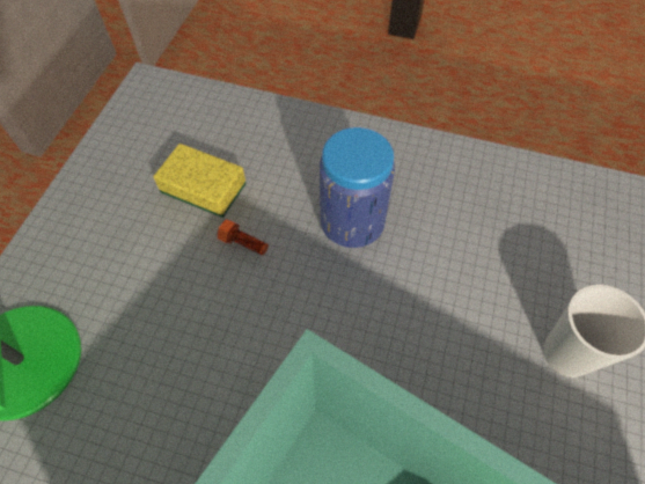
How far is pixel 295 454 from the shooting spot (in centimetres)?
48.4

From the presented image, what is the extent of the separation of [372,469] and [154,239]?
35.3 centimetres

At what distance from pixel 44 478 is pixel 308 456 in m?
0.245

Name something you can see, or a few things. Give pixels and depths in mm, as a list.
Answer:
- cup [600, 328]: 514 mm
- bolt [240, 237]: 592 mm
- jar [354, 187]: 507 mm
- sponge [200, 180]: 618 mm

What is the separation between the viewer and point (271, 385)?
352 mm

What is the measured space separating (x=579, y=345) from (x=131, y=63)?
6.408 feet

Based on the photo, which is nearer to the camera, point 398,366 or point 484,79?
point 398,366

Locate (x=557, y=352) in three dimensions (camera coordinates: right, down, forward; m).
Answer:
(0.231, 0.109, 0.501)

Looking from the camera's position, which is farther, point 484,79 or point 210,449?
point 484,79

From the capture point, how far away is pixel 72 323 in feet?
1.808

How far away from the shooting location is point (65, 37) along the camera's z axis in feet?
5.677

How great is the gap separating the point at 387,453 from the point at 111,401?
0.904 ft

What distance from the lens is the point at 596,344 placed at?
1.716 ft

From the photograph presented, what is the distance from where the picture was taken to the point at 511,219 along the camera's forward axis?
626mm

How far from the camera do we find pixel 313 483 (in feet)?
1.545

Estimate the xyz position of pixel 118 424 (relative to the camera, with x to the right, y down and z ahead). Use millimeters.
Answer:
(-198, 178, 503)

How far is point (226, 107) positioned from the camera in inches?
28.50
